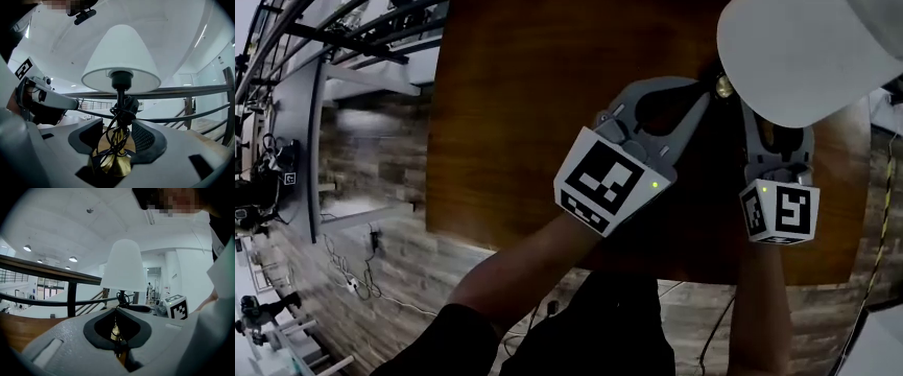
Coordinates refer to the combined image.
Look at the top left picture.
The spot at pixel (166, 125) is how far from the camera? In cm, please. 144.1 cm
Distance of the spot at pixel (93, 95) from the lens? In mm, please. 680 mm
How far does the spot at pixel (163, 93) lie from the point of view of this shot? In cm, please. 38.8 cm
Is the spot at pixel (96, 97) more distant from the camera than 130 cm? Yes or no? no
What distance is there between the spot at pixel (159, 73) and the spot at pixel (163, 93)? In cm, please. 456.0 cm
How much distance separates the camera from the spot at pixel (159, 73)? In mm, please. 3683 mm
